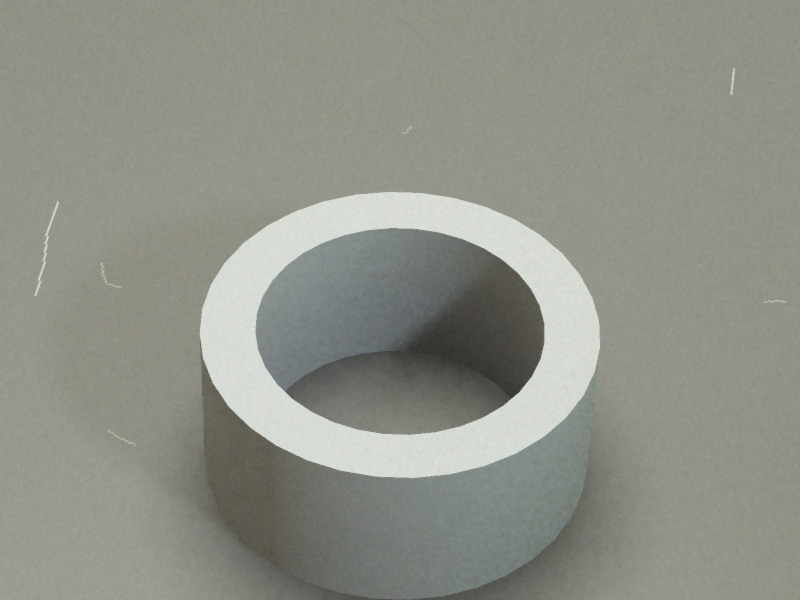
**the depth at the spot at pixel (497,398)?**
approximately 776mm

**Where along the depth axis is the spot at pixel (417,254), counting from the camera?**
approximately 761mm

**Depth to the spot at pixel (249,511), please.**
approximately 725mm

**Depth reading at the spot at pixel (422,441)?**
approximately 699mm

